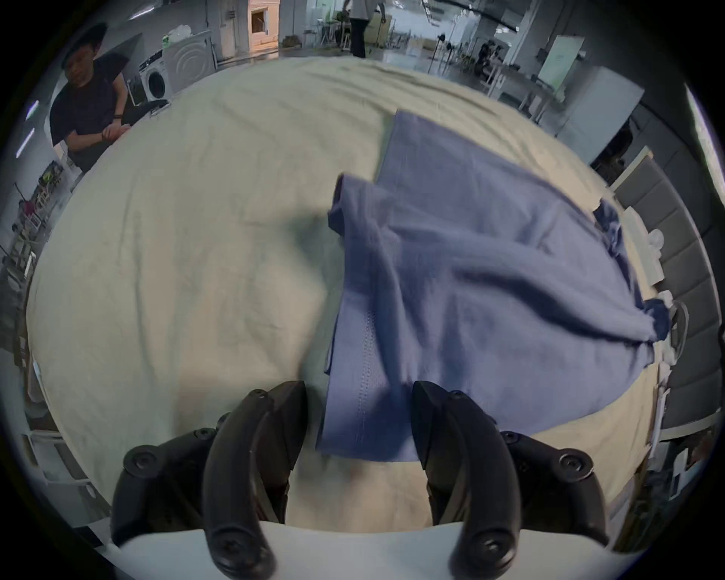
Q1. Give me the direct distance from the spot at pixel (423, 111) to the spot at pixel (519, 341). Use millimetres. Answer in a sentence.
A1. A straight line from the spot at pixel (423, 111) to the spot at pixel (519, 341) would be 336 mm long.

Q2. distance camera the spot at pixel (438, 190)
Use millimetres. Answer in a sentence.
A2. From the viewpoint of this photo, the spot at pixel (438, 190) is 166 mm away.

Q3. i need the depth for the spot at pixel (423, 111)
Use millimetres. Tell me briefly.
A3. The spot at pixel (423, 111) sits 246 mm from the camera.

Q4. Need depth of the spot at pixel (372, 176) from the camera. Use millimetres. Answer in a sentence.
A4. The camera is separated from the spot at pixel (372, 176) by 165 mm.

